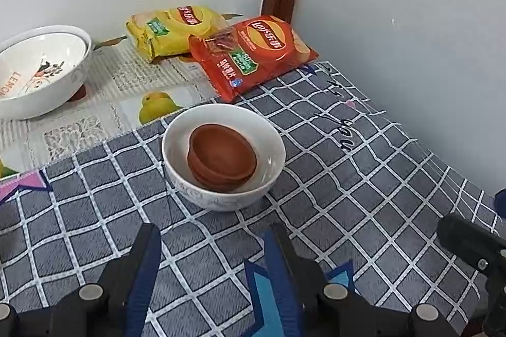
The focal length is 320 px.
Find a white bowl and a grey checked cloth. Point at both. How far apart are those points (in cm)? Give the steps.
White bowl: at (267, 141), depth ≈ 33.8 cm
Grey checked cloth: at (359, 193), depth ≈ 35.3 cm
Gap across the image ≈ 13.3 cm
Depth gap = 35.3 - 33.8 = 1.5 cm
Straight-line distance = √(gap across the image² + depth gap²) = √(13.3² + 1.5²) = 13.4 cm
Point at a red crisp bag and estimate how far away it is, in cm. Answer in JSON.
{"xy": [256, 51], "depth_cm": 45.1}
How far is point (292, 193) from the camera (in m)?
0.34
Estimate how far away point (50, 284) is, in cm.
25.1
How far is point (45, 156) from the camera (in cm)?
35.7
